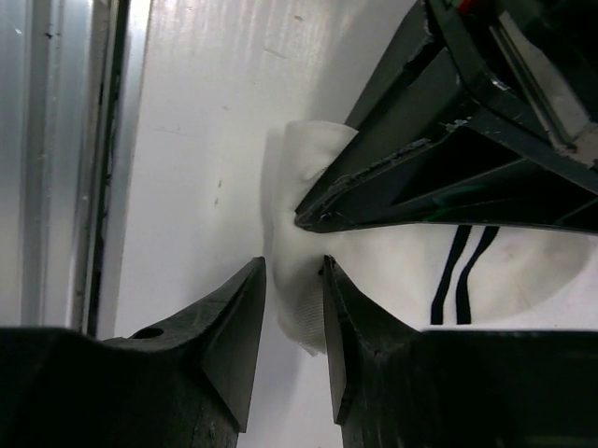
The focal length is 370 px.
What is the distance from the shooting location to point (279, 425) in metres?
0.191

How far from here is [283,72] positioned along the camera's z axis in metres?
0.139

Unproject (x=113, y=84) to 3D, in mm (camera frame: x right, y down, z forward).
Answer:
(-69, -49, 130)

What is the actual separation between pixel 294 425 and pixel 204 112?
6.38 inches

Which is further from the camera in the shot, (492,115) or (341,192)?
(341,192)

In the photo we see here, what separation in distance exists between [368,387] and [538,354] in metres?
0.025

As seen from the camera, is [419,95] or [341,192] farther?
[341,192]

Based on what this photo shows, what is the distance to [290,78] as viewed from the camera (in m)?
0.140

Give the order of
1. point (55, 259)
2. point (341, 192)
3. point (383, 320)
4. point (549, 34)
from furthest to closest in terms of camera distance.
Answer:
point (55, 259), point (341, 192), point (383, 320), point (549, 34)

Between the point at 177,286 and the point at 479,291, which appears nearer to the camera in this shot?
the point at 177,286

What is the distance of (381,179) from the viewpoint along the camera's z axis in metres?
0.111

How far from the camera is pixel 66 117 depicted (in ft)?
0.423

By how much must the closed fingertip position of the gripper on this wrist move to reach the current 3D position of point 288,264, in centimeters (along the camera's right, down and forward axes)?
(-0.2, -0.1, 0.2)

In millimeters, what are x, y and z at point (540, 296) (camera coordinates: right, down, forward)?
(122, 39, 190)

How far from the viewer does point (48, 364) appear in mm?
34

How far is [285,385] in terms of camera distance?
184mm

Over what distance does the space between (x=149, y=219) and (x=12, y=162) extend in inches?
1.96

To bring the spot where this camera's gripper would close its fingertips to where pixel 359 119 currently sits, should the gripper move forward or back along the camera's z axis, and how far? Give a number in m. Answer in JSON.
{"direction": "back", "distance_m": 0.028}

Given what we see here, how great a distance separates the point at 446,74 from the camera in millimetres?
80

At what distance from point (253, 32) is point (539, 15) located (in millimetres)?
97

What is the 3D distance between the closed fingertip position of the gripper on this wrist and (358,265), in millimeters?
35

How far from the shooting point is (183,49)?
0.130 metres

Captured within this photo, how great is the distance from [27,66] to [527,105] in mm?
150

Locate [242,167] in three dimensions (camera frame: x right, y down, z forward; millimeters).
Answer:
(-26, -22, 147)

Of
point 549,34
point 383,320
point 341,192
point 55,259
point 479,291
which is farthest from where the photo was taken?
point 479,291

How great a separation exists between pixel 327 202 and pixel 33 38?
0.112 m

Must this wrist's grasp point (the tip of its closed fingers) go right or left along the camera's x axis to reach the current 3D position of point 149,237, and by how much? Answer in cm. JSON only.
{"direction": "left", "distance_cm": 5.9}
